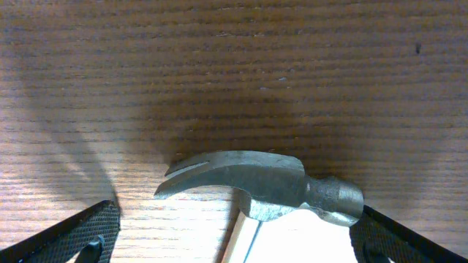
**Find the gripper displacement, left-right and up-down in the camera view, that aligns it with the hammer.**
Shift it 1.5 cm right and 2.2 cm up.

**How far does the hammer lie from the point of view of this shot?**
About 7.6 cm.

